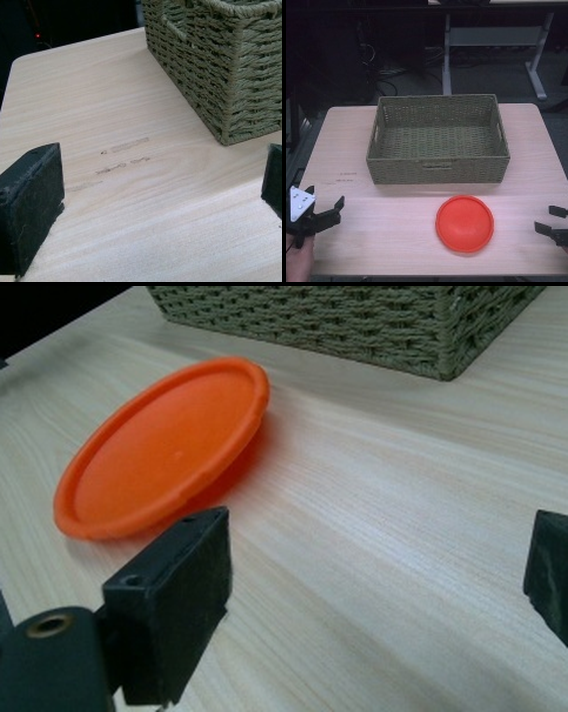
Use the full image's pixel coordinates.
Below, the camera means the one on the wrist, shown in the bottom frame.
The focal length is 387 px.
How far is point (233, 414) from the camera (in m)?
0.253
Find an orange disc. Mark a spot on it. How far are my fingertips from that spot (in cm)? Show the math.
Where the fingertips would meet: pixel (370, 521), depth ~ 11.2 cm
Orange disc: pixel (164, 446), depth ~ 25.7 cm
Forward = object depth - fingertip depth = 25.7 - 11.2 = 14.5 cm
Right of the fingertips ~ -12.6 cm
Down from the fingertips ~ -4.1 cm
Straight-line distance = sqrt(forward**2 + right**2 + down**2) = sqrt(14.5**2 + (-12.6)**2 + (-4.1)**2) = 19.6 cm
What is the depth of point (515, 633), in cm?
12.9
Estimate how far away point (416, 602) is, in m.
0.145
